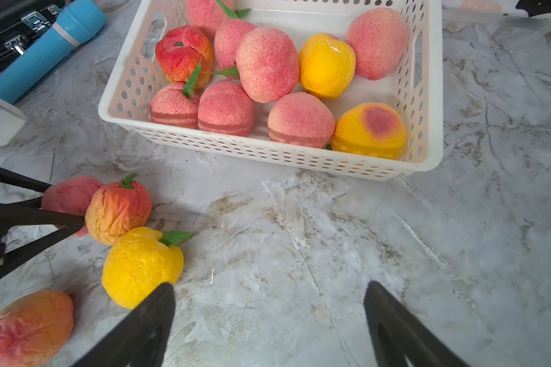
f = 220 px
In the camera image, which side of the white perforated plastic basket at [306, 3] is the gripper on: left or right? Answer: Left.
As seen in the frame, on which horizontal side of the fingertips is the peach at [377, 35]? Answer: Right.
